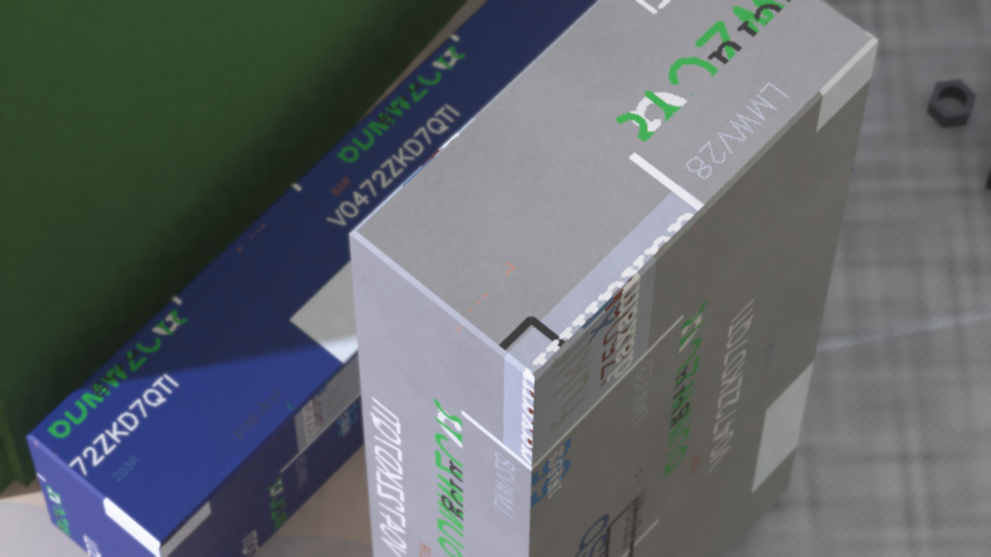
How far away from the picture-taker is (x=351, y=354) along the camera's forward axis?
0.642m

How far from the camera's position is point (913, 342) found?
695 millimetres

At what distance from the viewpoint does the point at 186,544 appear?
632 millimetres

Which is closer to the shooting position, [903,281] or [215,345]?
[215,345]

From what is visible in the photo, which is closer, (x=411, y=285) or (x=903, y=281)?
(x=411, y=285)

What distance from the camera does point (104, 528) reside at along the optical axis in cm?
64.2

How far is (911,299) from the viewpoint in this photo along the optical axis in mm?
700

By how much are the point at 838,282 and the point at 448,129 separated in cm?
9.9

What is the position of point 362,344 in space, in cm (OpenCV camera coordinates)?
(-2.3, 1.1, 53.4)

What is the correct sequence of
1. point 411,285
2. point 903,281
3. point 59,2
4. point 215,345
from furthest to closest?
point 903,281, point 215,345, point 59,2, point 411,285

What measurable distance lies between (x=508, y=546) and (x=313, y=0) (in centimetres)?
15.5

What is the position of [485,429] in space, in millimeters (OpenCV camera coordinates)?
(-2, 25, 520)

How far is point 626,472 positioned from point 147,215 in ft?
0.445

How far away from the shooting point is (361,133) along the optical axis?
66.8 centimetres

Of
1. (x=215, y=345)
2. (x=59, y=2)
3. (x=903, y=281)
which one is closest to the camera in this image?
(x=59, y=2)

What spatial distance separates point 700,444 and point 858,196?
5.38 inches

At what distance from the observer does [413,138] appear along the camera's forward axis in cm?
66.7

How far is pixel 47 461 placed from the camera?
63.6 cm

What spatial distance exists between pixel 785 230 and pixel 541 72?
0.059 metres

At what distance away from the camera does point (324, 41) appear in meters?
0.676

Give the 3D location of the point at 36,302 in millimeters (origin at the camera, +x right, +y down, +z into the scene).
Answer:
(-92, 5, 626)

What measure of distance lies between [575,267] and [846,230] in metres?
0.220

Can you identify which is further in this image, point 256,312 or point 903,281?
point 903,281
